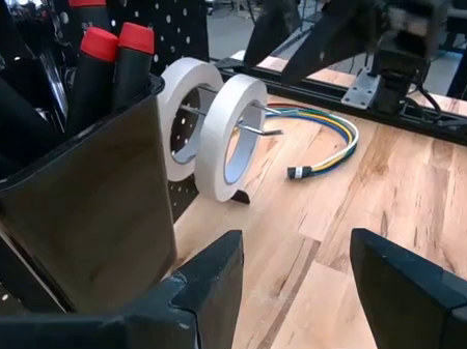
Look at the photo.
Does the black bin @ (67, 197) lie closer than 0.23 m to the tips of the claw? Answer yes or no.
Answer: Yes.
